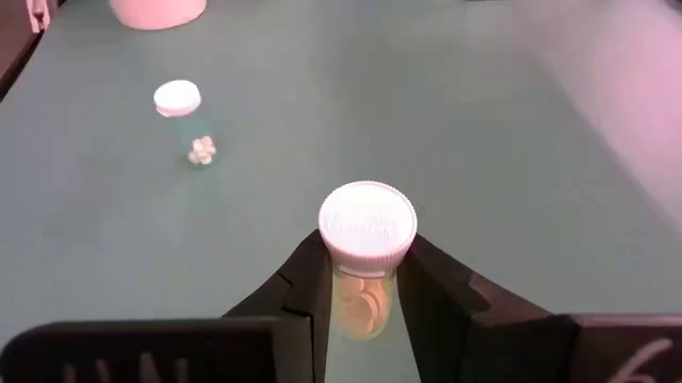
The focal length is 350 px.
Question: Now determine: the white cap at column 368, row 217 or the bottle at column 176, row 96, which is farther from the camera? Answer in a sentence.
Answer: Of the white cap at column 368, row 217 and the bottle at column 176, row 96, the more remote from the camera is the bottle.

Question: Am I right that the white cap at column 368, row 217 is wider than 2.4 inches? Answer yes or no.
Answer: No.

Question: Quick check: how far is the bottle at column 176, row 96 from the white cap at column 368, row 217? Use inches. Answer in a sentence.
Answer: A straight line from the bottle at column 176, row 96 to the white cap at column 368, row 217 would be 6.9 inches long.

